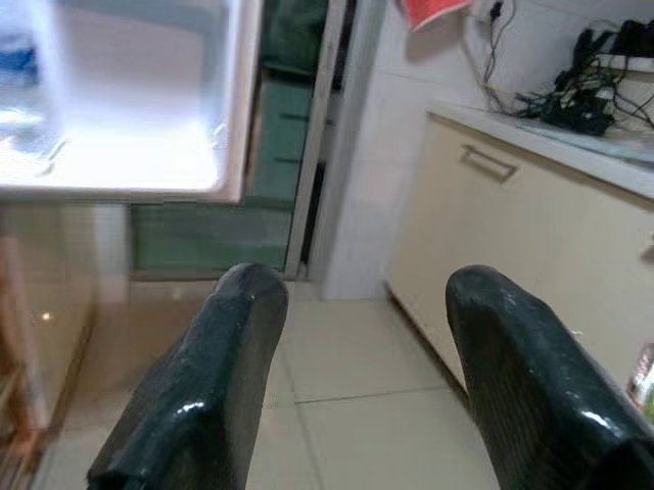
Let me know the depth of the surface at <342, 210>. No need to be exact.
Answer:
about 132 cm
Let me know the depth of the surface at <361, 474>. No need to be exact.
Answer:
about 91 cm
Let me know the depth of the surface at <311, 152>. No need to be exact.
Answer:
about 130 cm
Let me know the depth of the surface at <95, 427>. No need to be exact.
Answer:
about 93 cm
